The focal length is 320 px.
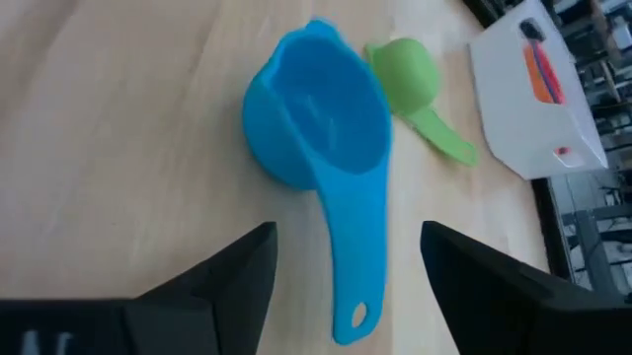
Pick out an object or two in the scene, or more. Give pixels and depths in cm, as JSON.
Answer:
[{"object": "light blue measuring cup", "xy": [321, 118], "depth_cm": 17.5}]

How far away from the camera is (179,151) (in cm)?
12.6

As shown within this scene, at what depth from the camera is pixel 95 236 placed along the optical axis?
0.100 metres

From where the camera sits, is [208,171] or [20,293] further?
[208,171]

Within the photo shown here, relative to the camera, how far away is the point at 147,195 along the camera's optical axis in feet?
0.374

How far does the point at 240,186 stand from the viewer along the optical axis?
139mm

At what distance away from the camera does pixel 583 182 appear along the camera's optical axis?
445.9 centimetres

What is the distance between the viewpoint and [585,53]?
302.4 centimetres

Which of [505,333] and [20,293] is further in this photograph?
[20,293]

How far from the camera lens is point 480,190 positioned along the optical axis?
0.306 m

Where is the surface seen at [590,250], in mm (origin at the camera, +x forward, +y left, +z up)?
(2031, -1745, -458)

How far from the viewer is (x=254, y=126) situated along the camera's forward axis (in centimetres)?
13.5

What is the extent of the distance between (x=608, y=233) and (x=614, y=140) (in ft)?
10.903

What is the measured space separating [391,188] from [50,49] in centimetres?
18.2

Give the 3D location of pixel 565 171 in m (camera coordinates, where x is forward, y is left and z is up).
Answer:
(0.366, -0.286, 0.010)

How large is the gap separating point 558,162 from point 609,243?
2.630 metres

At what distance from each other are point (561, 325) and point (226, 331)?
60 mm

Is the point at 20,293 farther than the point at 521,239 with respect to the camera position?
No
